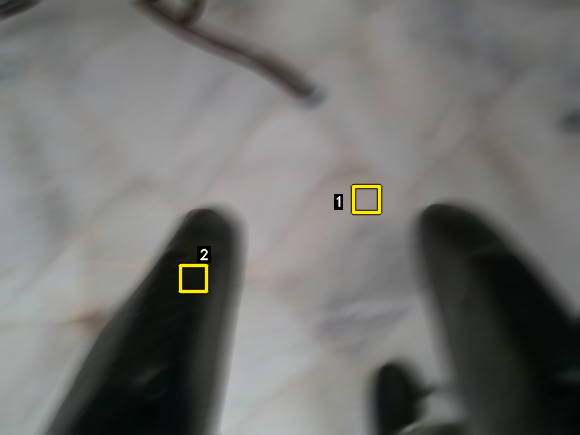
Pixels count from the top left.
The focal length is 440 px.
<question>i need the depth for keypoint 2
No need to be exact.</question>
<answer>It's roughly 3 in from the lens.</answer>
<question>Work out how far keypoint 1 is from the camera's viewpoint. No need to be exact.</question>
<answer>I'd estimate 27 in.</answer>
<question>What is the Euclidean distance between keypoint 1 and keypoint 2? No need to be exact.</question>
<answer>Close to 25 in.</answer>
